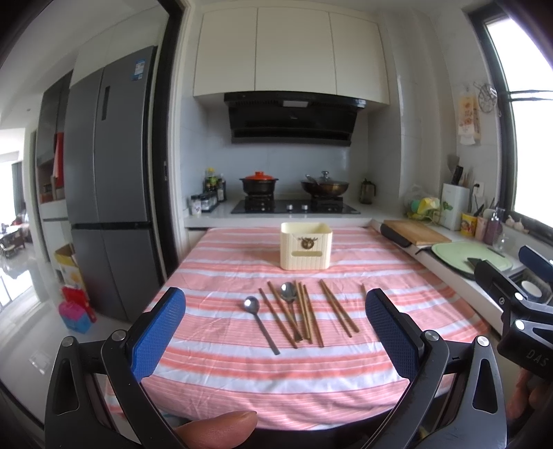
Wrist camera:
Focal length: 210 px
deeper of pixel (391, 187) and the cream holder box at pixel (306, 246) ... pixel (391, 187)
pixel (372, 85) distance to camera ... 1053 millimeters
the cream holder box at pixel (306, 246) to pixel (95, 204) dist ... 1277 millimeters
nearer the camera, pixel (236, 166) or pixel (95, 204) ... pixel (95, 204)
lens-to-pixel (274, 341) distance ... 380 millimeters
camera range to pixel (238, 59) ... 1000 millimeters
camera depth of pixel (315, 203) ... 1334 millimeters
